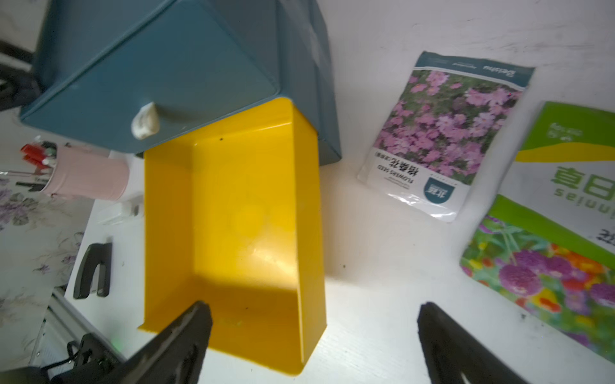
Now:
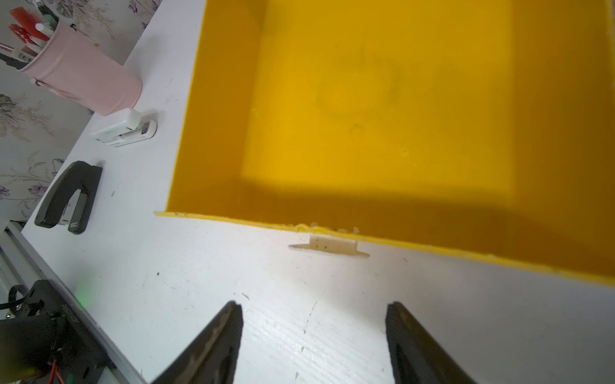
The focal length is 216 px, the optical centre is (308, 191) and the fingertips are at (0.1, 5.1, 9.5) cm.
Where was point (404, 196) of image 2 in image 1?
[275, 291]
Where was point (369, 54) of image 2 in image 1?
[251, 195]
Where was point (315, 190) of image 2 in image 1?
[233, 286]
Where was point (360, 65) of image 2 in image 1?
[247, 202]
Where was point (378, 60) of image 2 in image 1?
[256, 200]
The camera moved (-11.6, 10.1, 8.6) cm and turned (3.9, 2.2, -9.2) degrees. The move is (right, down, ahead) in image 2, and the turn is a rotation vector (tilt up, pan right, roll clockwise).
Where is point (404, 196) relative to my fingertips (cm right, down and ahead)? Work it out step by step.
In image 1: (275, 291)
Lens distortion: small
Without the rotation = (275, 291) rotated by (-3.9, -2.2, 9.2) degrees = (248, 303)
Shift in x = 248 - 404 = -156 px
Pixels from centre = 248 - 308 = -60 px
Depth = (focal length * move right - pixels from centre * move ahead) / shift = (216 * (-11.6) - (-60) * 8.6) / (-156) = (-2505.6 - (-516)) / (-156) = -1989.6 / (-156) = 12.8 cm
Right of the camera = (x - centre x) * depth / focal length = (404 - 308) * 12.8 / 216 = 5.7 cm
Down from the camera = (y - centre y) * depth / focal length = (196 - 191) * 12.8 / 216 = 0.3 cm
Offset = (right, down, depth) - fingertips = (5.7, 0.3, 12.8) - (0.1, 5.1, 9.5) = (5.6, -4.8, 3.3) cm
Is that point where the fingertips would close? no
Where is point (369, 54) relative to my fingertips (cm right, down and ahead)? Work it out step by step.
In image 1: (251, 195)
Lens distortion: small
Without the rotation = (251, 195) rotated by (-3.9, -2.2, 9.2) degrees = (241, 200)
Shift in y = 200 - 54 = 146 px
Pixels from centre = 200 - 191 = 9 px
Depth = (focal length * move down - pixels from centre * move ahead) / shift = (216 * 10.1 - 9 * 8.6) / 146 = (2181.6 - 77.4) / 146 = 2104.2 / 146 = 14.4 cm
Right of the camera: about 4.1 cm
Down from the camera: about -8.5 cm
Offset = (right, down, depth) - fingertips = (4.1, -8.5, 14.4) - (0.1, 5.1, 9.5) = (4.0, -13.6, 4.9) cm
Is that point where the fingertips would close? no
